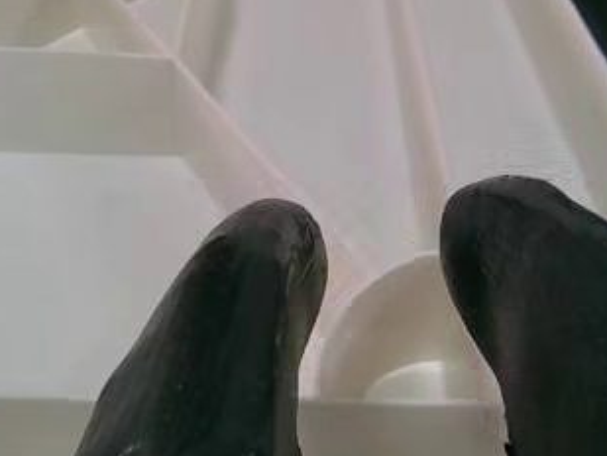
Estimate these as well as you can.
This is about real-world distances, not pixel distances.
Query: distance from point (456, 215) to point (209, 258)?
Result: My estimate is 0.034 meters.
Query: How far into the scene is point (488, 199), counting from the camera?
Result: Roughly 0.093 meters.
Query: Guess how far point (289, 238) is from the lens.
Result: Around 0.085 meters.
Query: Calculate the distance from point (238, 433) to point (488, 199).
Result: It comes to 0.044 meters.
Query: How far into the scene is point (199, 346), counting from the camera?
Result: Around 0.068 meters.
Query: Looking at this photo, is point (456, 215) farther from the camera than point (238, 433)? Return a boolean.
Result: True
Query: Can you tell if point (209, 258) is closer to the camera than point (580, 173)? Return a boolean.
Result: True
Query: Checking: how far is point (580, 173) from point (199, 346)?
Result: Around 0.132 meters, point to point.
